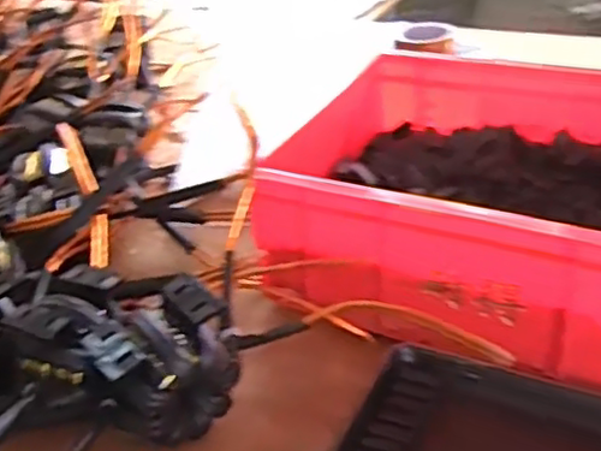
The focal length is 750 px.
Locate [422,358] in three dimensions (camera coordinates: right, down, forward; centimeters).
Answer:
(9.4, 10.6, 63.0)

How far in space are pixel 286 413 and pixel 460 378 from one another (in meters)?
0.139

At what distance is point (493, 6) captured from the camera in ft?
7.775

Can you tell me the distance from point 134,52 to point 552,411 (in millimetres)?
687

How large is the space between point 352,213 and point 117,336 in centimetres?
21.6

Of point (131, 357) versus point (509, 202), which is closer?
point (131, 357)

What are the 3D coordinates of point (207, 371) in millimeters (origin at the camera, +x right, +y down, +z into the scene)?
(-71, 109, 565)

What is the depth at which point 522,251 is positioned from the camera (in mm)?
590

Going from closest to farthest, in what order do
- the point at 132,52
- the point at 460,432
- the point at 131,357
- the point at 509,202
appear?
1. the point at 131,357
2. the point at 460,432
3. the point at 509,202
4. the point at 132,52

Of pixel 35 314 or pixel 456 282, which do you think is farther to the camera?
pixel 456 282

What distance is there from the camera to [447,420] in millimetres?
587

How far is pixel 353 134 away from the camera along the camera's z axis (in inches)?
32.75

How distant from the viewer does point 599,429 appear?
0.595 meters

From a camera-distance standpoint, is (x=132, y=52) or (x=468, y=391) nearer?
(x=468, y=391)

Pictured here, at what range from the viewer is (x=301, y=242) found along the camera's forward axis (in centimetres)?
65.4

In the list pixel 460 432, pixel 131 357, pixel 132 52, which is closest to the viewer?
pixel 131 357

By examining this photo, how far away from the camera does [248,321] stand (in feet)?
2.405

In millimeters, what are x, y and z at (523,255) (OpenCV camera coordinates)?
(160, 21, 591)

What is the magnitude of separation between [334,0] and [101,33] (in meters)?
0.664

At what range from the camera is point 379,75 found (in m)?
0.843

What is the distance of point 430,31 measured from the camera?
116.4cm

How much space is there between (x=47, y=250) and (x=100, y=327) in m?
0.195

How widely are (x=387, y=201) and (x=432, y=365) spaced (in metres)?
0.135
